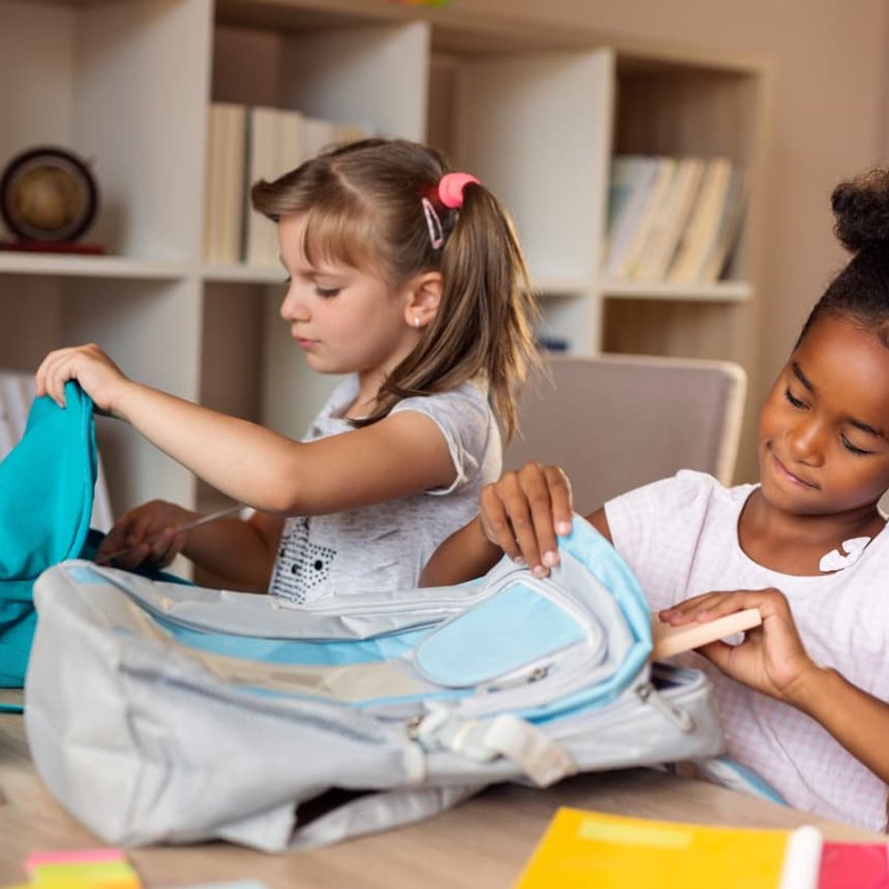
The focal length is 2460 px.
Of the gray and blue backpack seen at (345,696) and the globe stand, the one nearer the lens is the gray and blue backpack.
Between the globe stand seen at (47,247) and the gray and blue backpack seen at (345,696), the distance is 131 cm.
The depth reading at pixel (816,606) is 171 cm.
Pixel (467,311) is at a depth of 197 cm.
